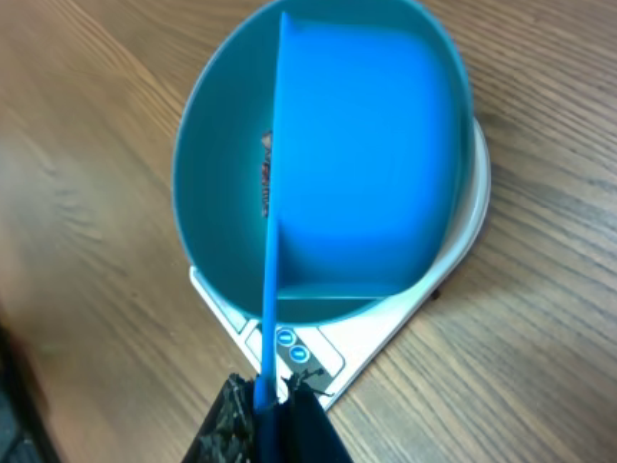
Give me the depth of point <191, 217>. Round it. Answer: 27 centimetres.
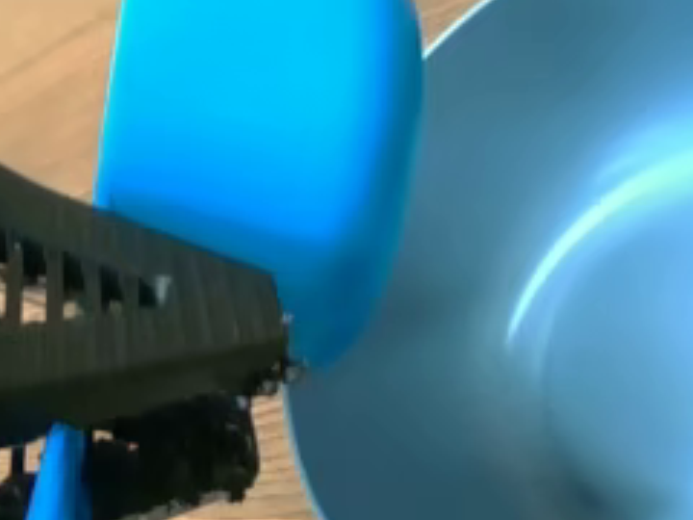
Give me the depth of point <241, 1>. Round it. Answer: 13 centimetres.
